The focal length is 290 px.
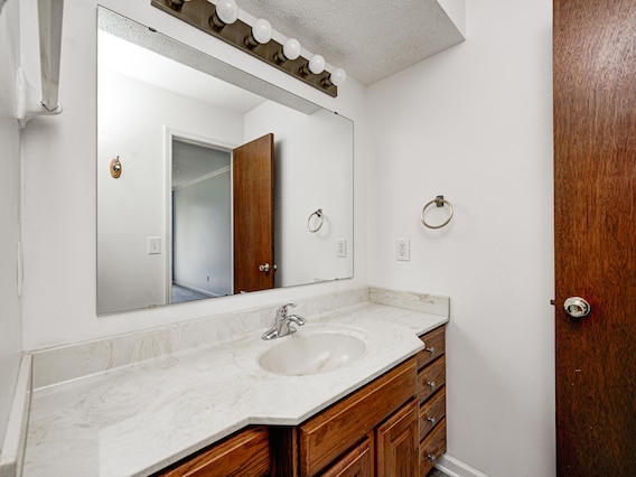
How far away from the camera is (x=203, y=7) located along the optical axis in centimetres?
102

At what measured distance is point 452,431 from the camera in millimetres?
1433

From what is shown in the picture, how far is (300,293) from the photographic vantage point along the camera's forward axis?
1.39 meters

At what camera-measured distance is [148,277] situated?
3.07 ft

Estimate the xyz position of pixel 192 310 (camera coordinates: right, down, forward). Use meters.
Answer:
(-0.46, 0.26, 1.02)

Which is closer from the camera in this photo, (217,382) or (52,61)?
(52,61)

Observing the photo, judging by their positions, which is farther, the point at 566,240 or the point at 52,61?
the point at 566,240

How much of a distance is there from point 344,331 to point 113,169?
3.42 ft

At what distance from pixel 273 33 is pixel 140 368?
1.42 metres

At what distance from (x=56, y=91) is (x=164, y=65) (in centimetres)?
48

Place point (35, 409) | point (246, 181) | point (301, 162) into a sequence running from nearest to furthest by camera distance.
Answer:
point (35, 409) → point (246, 181) → point (301, 162)

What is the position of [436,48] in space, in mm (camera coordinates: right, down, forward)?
(577, -936, 1449)

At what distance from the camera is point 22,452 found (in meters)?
0.48

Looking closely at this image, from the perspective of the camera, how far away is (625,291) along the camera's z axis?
981 mm

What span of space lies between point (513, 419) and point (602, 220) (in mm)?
881

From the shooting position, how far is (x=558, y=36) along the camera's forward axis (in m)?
1.09

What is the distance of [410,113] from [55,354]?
1.77 m

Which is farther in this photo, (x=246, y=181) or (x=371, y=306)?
(x=371, y=306)

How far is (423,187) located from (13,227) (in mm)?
1549

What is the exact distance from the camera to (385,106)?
169 centimetres

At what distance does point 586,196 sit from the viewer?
1.04 meters

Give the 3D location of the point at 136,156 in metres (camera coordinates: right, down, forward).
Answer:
(-0.61, -0.27, 0.92)

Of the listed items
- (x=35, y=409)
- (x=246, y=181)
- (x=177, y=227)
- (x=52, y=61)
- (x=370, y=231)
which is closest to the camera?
(x=52, y=61)
